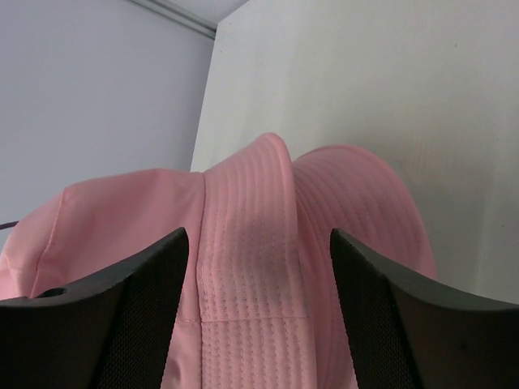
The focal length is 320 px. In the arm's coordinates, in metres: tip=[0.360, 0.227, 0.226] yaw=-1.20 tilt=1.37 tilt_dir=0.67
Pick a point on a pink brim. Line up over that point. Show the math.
Pink brim: at (250, 258)
Spot straight below the gripper: (284, 235)
Offset right in the image ≈ -0.018 m
Offset up in the image ≈ -0.010 m
Image right, in the arm's axes = (cos(yaw), sin(yaw)) = (cos(-1.20), sin(-1.20)) = (0.362, -0.932)
Image up, in the arm's axes = (-sin(yaw), cos(yaw)) = (0.932, 0.362)
Move = offset right · image right + offset up · image up = -0.018 · (0.362, -0.932) + (-0.010) · (0.932, 0.362) = (-0.016, 0.013) m
Goal = tip + move = (0.360, 0.227) + (-0.016, 0.013) = (0.344, 0.240) m
Length of the move = √((-0.016)² + 0.013²) = 0.021 m
Lined up before moving (within 0.02 m)? 0.021 ≥ 0.02, so no
